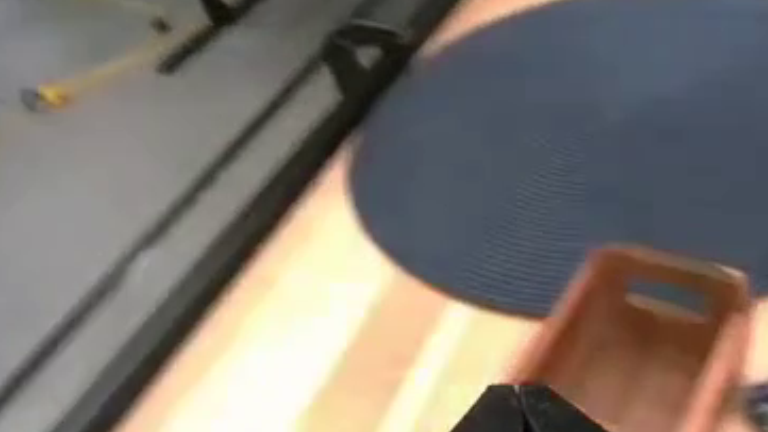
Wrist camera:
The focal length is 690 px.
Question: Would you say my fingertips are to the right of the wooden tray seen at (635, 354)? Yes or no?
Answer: No.

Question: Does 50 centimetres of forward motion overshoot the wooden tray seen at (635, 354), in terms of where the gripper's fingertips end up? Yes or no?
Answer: Yes.

